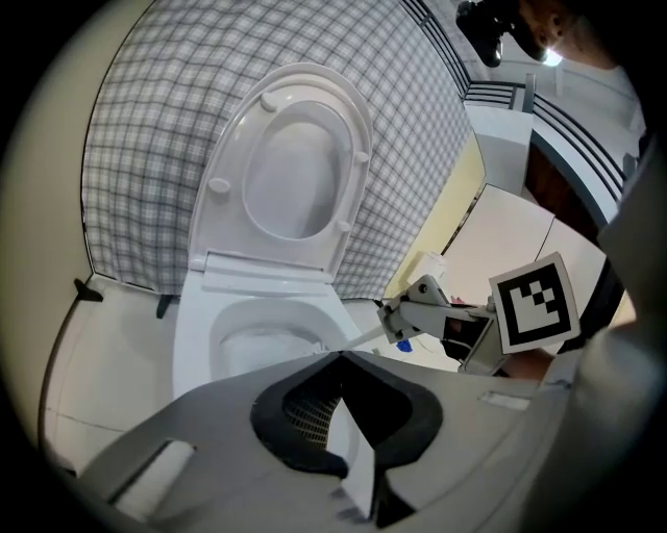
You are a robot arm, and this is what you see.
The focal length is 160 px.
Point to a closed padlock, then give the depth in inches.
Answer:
Not in this picture.
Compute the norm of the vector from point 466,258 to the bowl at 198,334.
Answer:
Roughly 81.4 inches.
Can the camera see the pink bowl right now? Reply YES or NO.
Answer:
NO.
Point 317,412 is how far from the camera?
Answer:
Roughly 2.8 inches.
